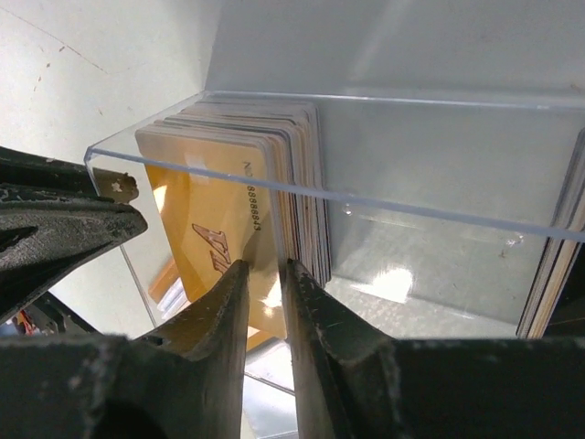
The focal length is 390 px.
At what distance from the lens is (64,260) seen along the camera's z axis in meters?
0.132

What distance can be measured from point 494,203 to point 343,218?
0.188ft

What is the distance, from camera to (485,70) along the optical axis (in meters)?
0.117

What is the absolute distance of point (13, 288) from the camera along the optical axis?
0.126m

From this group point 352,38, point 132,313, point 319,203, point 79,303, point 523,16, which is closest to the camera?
point 523,16

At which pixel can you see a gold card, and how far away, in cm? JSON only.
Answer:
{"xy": [216, 219], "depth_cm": 14.1}

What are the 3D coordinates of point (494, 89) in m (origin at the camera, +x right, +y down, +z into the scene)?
(0.059, -0.038, 0.119)

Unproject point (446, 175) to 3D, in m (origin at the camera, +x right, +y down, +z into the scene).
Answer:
(0.053, -0.015, 0.139)

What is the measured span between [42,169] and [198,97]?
0.072 meters

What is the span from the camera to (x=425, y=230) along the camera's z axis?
6.08 inches

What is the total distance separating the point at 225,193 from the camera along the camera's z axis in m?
0.132

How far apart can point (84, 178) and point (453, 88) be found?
123 mm

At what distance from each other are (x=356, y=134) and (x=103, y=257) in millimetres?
238

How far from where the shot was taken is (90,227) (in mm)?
128

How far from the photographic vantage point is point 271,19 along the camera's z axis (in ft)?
0.449

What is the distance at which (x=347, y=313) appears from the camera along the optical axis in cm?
9.4

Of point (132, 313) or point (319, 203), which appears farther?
point (132, 313)

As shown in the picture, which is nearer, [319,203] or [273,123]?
[273,123]
